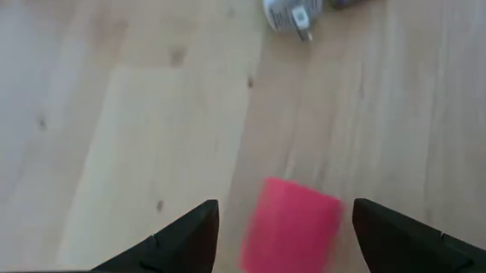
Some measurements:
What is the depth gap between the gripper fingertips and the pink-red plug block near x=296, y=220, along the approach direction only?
About 0.4 in along the axis.

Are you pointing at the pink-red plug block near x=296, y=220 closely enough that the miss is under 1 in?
Yes

